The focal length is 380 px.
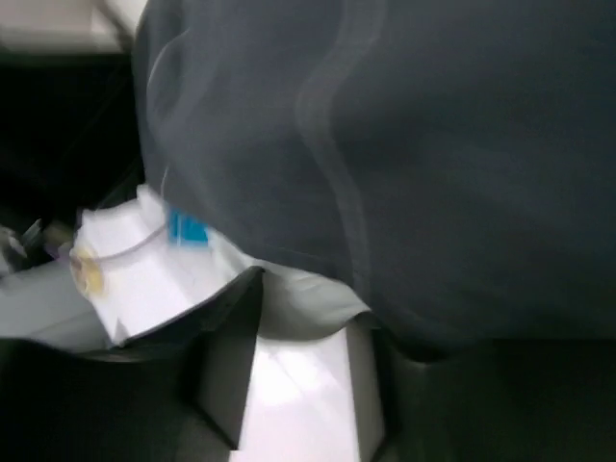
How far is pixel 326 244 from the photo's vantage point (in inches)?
4.28

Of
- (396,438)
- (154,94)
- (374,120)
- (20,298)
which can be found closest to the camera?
(396,438)

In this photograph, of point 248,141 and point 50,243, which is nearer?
point 248,141

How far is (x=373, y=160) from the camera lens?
0.093 m

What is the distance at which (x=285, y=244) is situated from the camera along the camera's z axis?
4.60 inches

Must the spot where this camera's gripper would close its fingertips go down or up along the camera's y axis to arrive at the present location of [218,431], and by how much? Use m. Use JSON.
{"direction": "down", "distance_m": 0.027}

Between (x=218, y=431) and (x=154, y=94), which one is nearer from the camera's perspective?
(x=218, y=431)

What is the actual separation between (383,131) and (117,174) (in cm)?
13.5

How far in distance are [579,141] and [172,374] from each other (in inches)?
3.30

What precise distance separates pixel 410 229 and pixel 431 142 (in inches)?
0.82

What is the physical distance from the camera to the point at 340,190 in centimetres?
10.1

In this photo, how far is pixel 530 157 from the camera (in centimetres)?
7.6

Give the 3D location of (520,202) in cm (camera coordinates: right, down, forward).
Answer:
(4.2, -0.5, 7.8)

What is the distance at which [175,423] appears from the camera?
63mm

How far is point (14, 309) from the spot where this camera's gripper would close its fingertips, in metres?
1.030

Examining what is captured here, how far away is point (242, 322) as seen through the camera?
0.352 feet

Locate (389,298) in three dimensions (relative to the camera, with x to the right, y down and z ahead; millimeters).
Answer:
(19, 18, 98)

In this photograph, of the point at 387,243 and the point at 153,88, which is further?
the point at 153,88

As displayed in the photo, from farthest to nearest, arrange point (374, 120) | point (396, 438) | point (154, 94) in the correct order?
point (154, 94), point (374, 120), point (396, 438)

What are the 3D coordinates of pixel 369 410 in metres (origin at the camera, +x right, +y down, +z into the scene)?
(0.010, 0.036, 0.074)

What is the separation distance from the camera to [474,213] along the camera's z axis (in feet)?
0.271

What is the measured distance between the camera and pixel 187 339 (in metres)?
0.078

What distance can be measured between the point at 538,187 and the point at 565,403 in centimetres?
5.7

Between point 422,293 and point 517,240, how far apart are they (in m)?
0.025

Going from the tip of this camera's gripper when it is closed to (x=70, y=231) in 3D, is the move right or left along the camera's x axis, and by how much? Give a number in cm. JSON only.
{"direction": "left", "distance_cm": 10.1}

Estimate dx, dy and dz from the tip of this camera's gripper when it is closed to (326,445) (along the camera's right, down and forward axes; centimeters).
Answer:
(1.5, 16.8, 17.5)
